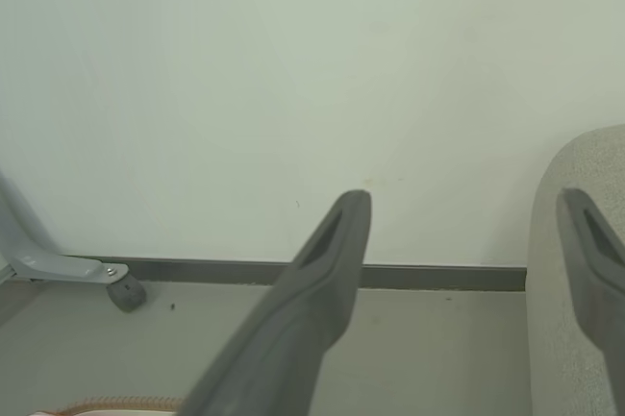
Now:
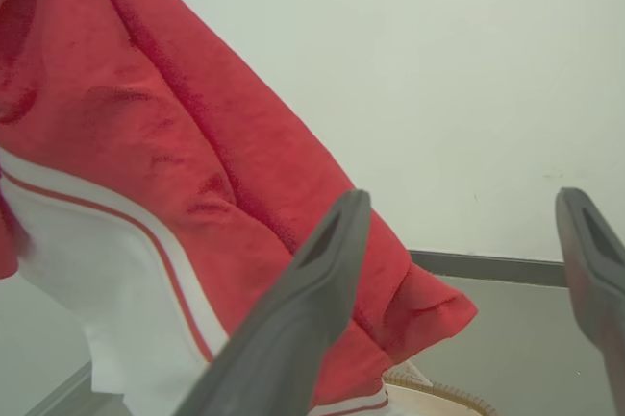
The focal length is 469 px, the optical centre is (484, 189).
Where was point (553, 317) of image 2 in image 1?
[377, 320]
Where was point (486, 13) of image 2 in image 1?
[287, 12]
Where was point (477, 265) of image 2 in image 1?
hidden
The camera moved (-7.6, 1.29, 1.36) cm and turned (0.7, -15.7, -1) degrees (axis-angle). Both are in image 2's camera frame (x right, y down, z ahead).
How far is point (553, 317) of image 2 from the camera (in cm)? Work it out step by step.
Same point in image 1: (377, 320)
Lens distortion: small
Without the rotation = (377, 320) rotated by (-0.7, 15.7, 1) degrees = (505, 322)
Disparity in x = 505 - 553 = -48 px
Pixels from centre = 505 - 484 = 21 px
Depth = (focal length * move right - pixels from centre * move ahead) / disparity = (469 * (-7.6) - 21 * 1.36) / (-48) = (-3564.4 - 28.56) / (-48) = -3592.96 / (-48) = 74.9 cm
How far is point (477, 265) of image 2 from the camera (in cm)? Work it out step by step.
Same point in image 1: hidden, so can't triangulate
Depth ≈ 82.3 cm
